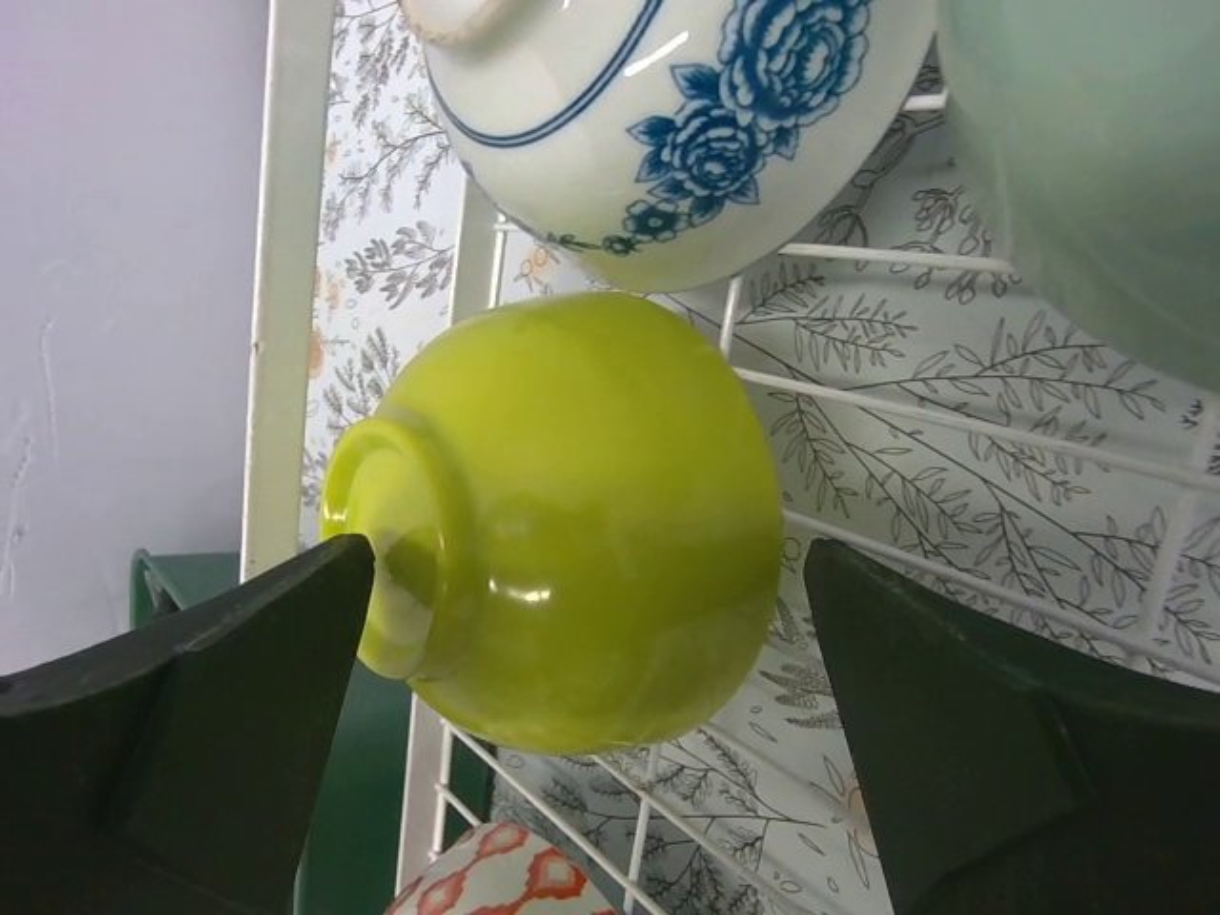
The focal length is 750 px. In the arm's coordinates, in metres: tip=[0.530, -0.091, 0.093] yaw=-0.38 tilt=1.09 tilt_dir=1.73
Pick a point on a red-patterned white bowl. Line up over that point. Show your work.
Red-patterned white bowl: pixel (502, 872)
Spot straight below the gripper: (588, 554)
Offset right in the image ~ -0.051 m
Offset up in the image ~ -0.091 m
Image right, in the arm's axes = (cos(yaw), sin(yaw)) = (cos(-0.38), sin(-0.38)) = (0.929, -0.371)
Image up, in the arm's axes = (-sin(yaw), cos(yaw)) = (0.371, 0.929)
Move = offset right * image right + offset up * image up = -0.051 * (0.929, -0.371) + (-0.091) * (0.371, 0.929) = (-0.081, -0.066) m
Target = tip + move = (0.530, -0.091) + (-0.081, -0.066) = (0.449, -0.157) m
Distance to move = sqrt((-0.081)**2 + (-0.066)**2) = 0.104 m
Already lined up (within 0.02 m)? 0.104 >= 0.02, so no
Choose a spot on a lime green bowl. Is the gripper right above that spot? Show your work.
Lime green bowl: pixel (561, 490)
Spot straight below the gripper: (588, 554)
Offset right in the image ~ 0.008 m (measured parallel to the ground, though from here the point appears left of the landing spot)
Offset up in the image ~ 0.014 m
Image right, in the arm's axes = (cos(yaw), sin(yaw)) = (cos(-0.38), sin(-0.38)) = (0.929, -0.371)
Image up, in the arm's axes = (-sin(yaw), cos(yaw)) = (0.371, 0.929)
Move = offset right * image right + offset up * image up = 0.008 * (0.929, -0.371) + 0.014 * (0.371, 0.929) = (0.013, 0.010) m
Target = tip + move = (0.530, -0.091) + (0.013, 0.010) = (0.543, -0.081) m
Distance to move = sqrt(0.013**2 + 0.010**2) = 0.016 m
Lined up (within 0.02 m)? 0.016 < 0.02, so yes
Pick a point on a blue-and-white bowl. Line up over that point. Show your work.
Blue-and-white bowl: pixel (662, 138)
Spot straight below the gripper: (588, 554)
Offset right in the image ~ 0.026 m
Offset up in the image ~ 0.073 m
Image right, in the arm's axes = (cos(yaw), sin(yaw)) = (cos(-0.38), sin(-0.38)) = (0.929, -0.371)
Image up, in the arm's axes = (-sin(yaw), cos(yaw)) = (0.371, 0.929)
Move = offset right * image right + offset up * image up = 0.026 * (0.929, -0.371) + 0.073 * (0.371, 0.929) = (0.051, 0.058) m
Target = tip + move = (0.530, -0.091) + (0.051, 0.058) = (0.581, -0.033) m
Distance to move = sqrt(0.051**2 + 0.058**2) = 0.077 m
Already lined up (within 0.02 m)? 0.077 >= 0.02, so no
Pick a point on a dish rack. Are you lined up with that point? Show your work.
Dish rack: pixel (298, 67)
Spot straight below the gripper: (588, 554)
Offset right in the image ~ -0.064 m
Offset up in the image ~ 0.108 m
Image right, in the arm's axes = (cos(yaw), sin(yaw)) = (cos(-0.38), sin(-0.38)) = (0.929, -0.371)
Image up, in the arm's axes = (-sin(yaw), cos(yaw)) = (0.371, 0.929)
Move = offset right * image right + offset up * image up = -0.064 * (0.929, -0.371) + 0.108 * (0.371, 0.929) = (-0.019, 0.124) m
Target = tip + move = (0.530, -0.091) + (-0.019, 0.124) = (0.511, 0.033) m
Distance to move = sqrt((-0.019)**2 + 0.124**2) = 0.125 m
Lined up (within 0.02 m)? 0.125 >= 0.02, so no
